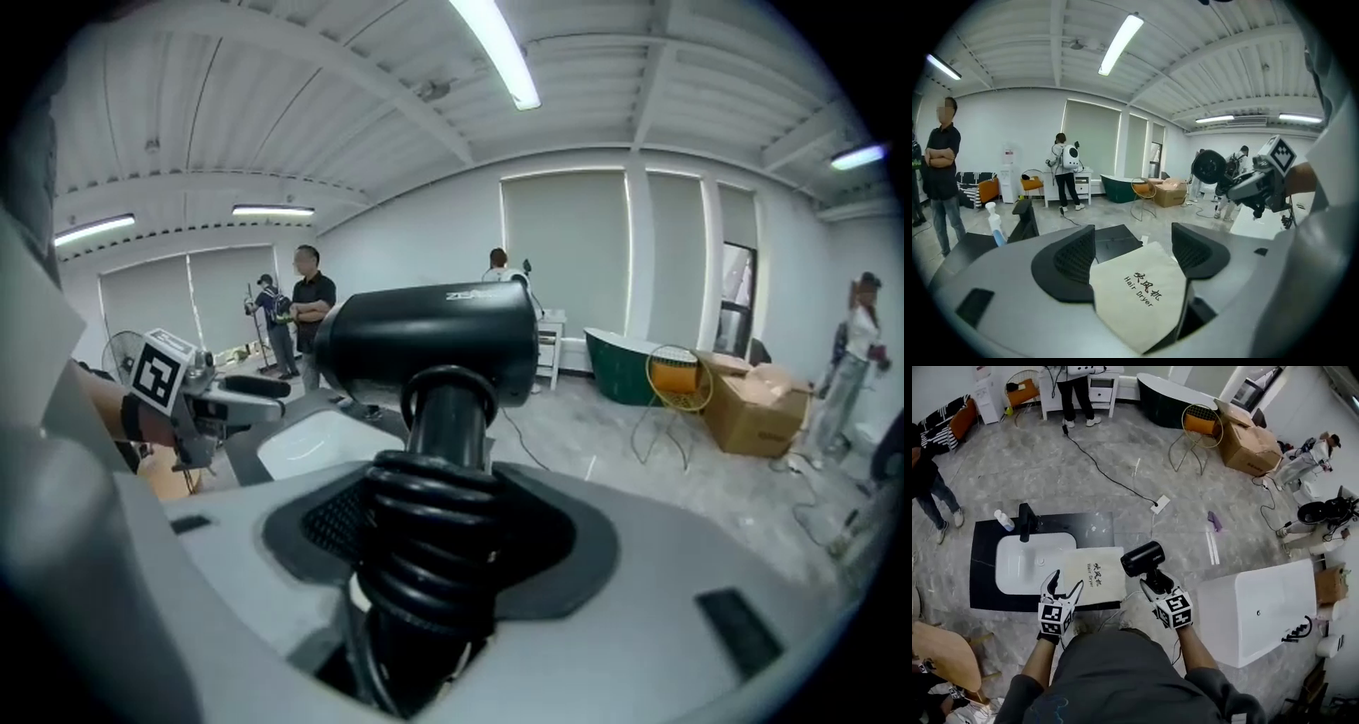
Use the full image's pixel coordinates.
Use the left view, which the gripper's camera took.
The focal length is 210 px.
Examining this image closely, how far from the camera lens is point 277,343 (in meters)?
2.936

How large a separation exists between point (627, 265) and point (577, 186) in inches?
43.92

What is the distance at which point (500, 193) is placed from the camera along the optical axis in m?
2.253

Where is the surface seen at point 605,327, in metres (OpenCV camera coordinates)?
(2.065, -0.427, 2.250)

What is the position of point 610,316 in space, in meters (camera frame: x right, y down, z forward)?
(2.085, -0.560, 2.182)

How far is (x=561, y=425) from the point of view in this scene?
1.643 metres

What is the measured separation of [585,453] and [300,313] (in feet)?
8.284

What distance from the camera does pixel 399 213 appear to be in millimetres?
2998

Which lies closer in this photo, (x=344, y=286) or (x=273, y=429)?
(x=273, y=429)

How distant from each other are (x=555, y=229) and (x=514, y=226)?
535 millimetres

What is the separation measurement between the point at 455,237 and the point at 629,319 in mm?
2507

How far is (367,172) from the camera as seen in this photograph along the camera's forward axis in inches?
89.58

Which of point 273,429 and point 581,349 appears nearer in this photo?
point 273,429

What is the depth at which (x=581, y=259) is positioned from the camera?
2.140 meters

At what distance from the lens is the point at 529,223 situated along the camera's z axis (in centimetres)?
226.9

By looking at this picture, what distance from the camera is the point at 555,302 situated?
96.89 inches

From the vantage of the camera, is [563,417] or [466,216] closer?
[563,417]
